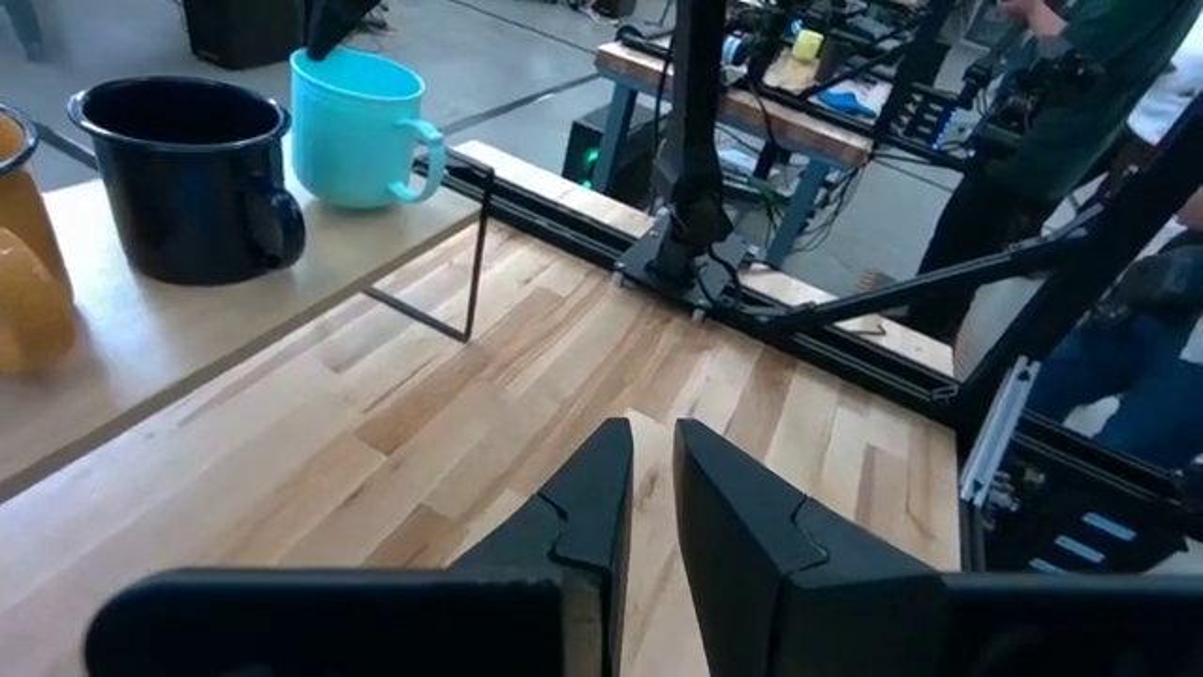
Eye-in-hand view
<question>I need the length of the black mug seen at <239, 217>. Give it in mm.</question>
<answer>Looks like 130 millimeters.</answer>
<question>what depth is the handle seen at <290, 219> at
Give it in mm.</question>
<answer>Estimated at 340 millimeters.</answer>
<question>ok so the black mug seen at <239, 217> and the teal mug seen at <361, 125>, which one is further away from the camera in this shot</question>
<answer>The teal mug is the more distant one.</answer>
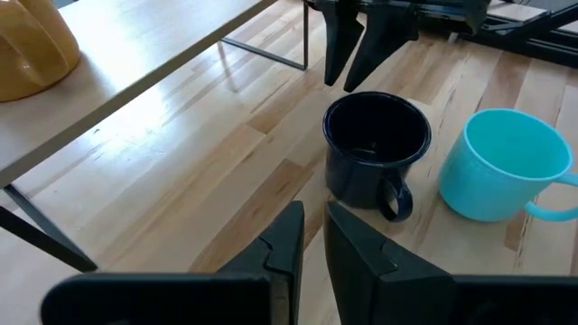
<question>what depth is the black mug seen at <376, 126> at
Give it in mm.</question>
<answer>Estimated at 343 millimeters.</answer>
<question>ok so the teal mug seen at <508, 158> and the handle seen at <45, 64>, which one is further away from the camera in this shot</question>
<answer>The teal mug is the more distant one.</answer>
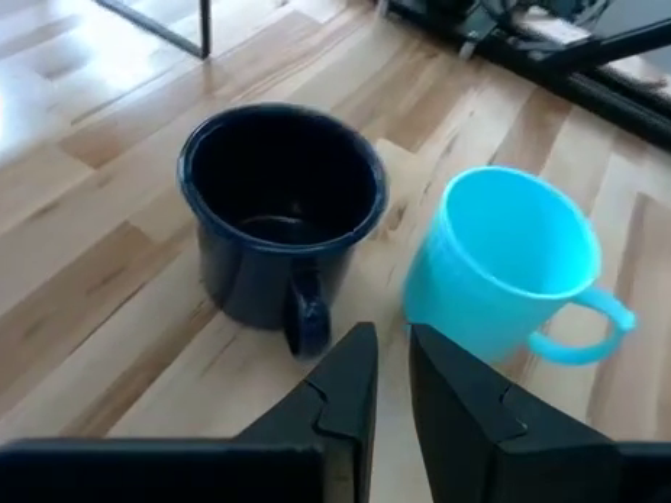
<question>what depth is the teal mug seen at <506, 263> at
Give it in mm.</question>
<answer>Estimated at 299 millimeters.</answer>
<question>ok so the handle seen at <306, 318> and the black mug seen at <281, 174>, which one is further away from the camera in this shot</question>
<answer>The black mug is the more distant one.</answer>
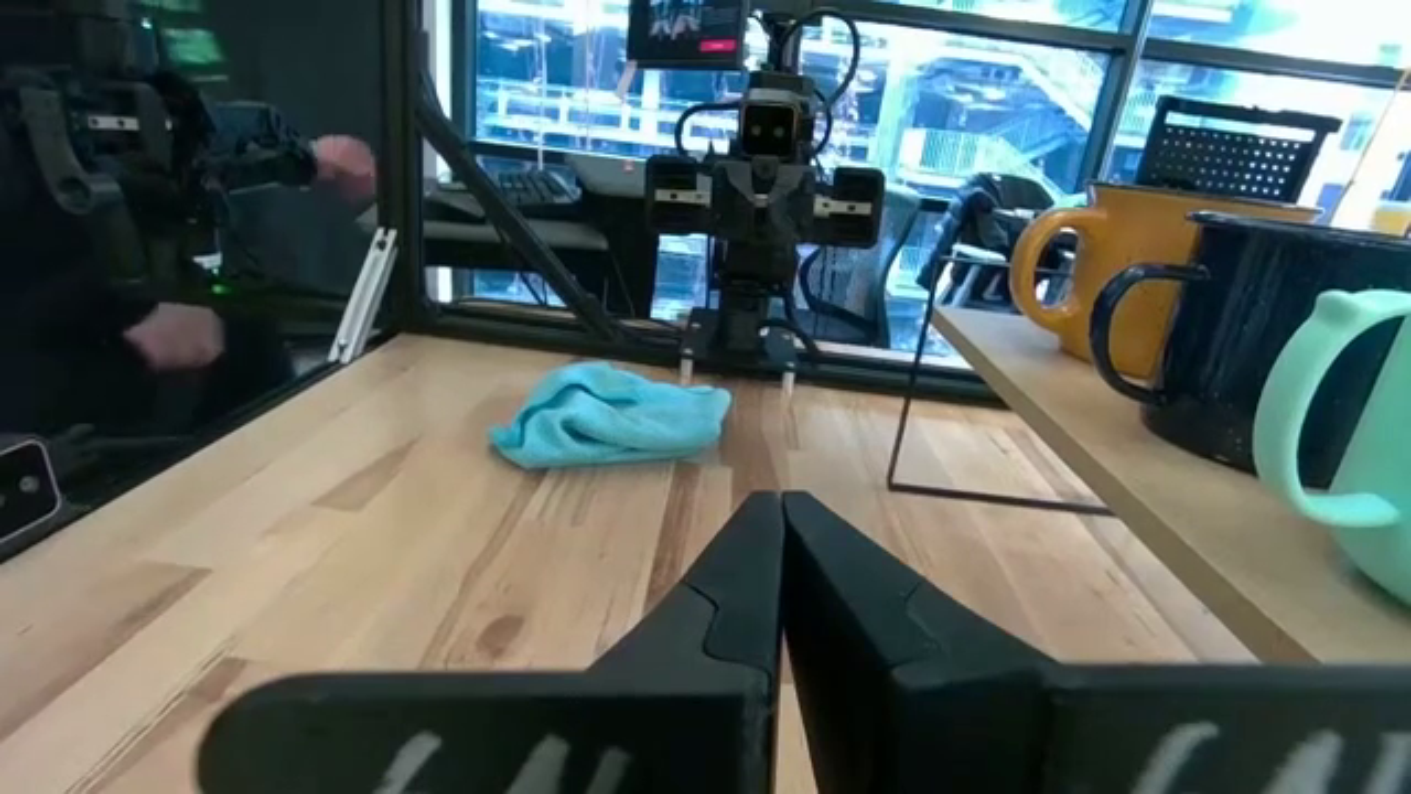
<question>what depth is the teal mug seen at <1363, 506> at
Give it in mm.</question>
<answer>Estimated at 184 millimeters.</answer>
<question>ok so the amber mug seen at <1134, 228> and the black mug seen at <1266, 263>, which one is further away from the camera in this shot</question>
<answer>The amber mug is the more distant one.</answer>
